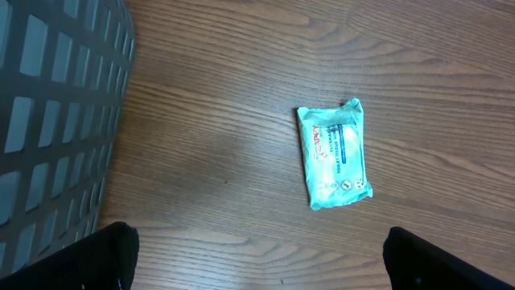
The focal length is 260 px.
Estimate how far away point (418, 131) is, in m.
0.347
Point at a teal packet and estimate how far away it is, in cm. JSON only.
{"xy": [331, 126], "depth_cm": 31.0}
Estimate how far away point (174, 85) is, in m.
0.308
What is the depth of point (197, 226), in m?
0.326
